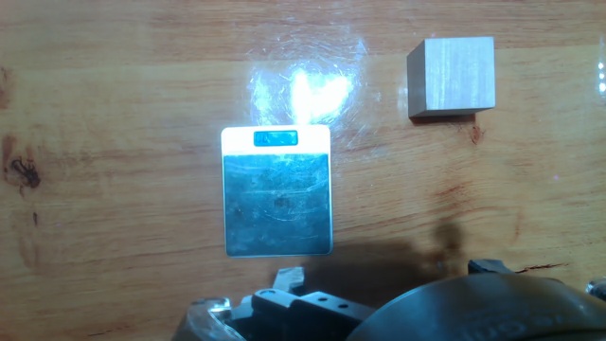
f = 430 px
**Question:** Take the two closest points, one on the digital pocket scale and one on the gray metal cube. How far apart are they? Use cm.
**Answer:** 7.5

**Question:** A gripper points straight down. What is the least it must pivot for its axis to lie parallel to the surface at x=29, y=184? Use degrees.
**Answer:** 90

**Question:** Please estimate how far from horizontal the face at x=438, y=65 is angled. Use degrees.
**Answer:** 1

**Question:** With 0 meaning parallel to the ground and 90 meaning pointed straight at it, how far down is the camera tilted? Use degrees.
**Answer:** 89

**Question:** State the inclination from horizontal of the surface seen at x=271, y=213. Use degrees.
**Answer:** 3

